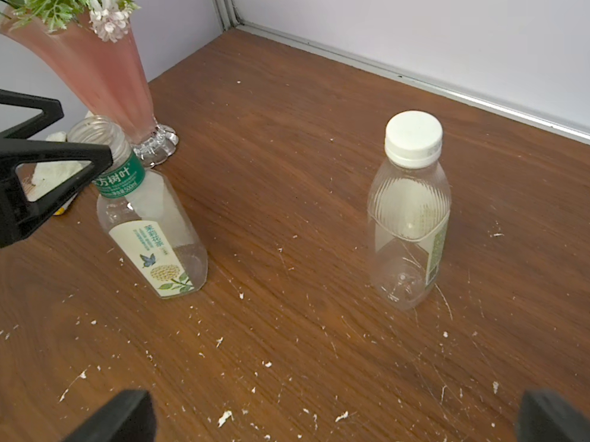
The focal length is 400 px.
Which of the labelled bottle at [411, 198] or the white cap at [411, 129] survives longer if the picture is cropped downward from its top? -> the labelled bottle
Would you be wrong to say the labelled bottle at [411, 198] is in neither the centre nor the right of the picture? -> yes
